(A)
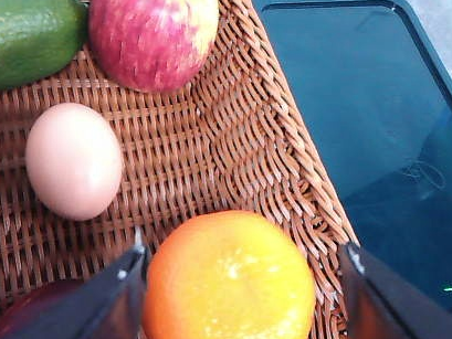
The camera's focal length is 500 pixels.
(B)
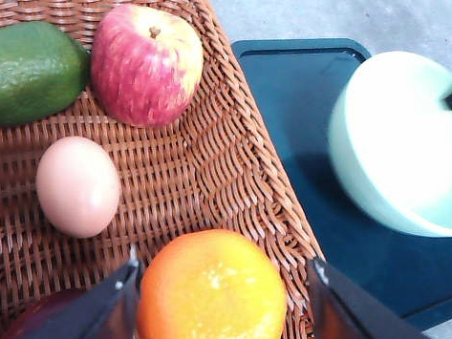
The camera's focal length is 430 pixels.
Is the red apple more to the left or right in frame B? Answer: Left
